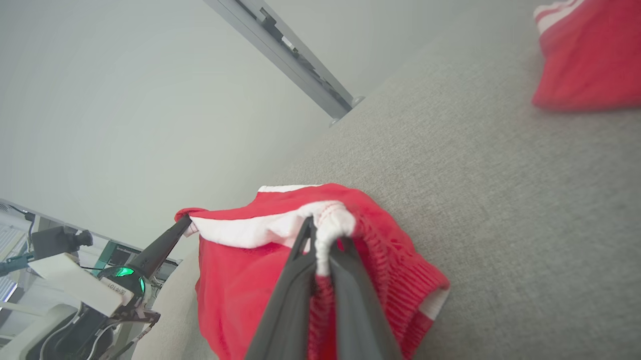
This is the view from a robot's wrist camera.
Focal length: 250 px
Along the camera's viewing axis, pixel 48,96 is 47 cm out.
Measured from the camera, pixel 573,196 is 10 cm away.
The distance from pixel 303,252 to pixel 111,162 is 73 cm.
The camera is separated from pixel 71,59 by 43 cm.
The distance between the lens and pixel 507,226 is 11 cm.
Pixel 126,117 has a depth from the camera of 52 cm.
